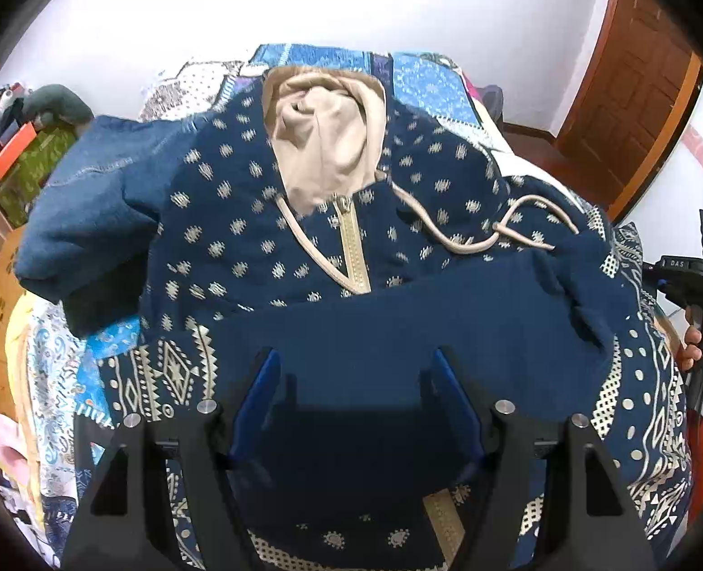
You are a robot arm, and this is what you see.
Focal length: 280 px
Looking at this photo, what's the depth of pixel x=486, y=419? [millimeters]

about 67 millimeters

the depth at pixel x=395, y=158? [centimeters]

about 21.2 centimeters

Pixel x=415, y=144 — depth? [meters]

about 0.205 meters

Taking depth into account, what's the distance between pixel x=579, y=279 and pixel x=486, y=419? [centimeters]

about 14.6 centimeters

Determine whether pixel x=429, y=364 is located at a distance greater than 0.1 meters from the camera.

yep

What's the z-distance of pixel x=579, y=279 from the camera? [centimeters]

about 14.3 centimeters

